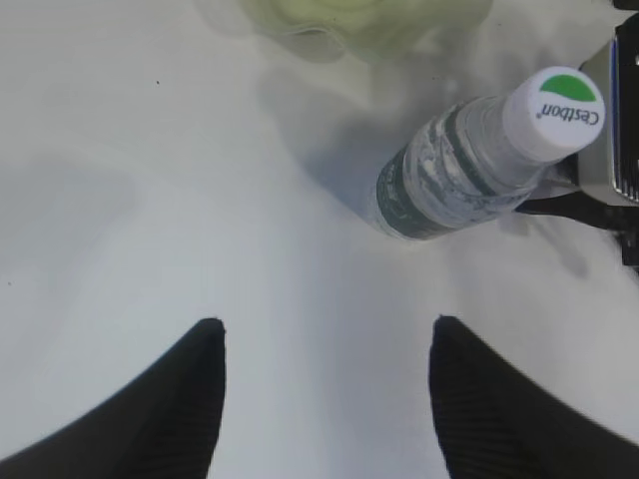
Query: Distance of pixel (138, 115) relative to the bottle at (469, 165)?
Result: 0.224m
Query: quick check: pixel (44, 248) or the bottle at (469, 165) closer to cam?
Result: the bottle at (469, 165)
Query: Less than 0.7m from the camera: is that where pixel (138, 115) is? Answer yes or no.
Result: yes
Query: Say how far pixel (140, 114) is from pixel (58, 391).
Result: 0.181m
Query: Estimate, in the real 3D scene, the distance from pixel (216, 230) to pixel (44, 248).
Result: 0.105m
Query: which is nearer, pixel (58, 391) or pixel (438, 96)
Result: pixel (58, 391)
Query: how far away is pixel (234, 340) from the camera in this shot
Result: 0.316m
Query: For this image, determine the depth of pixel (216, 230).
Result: 0.326m
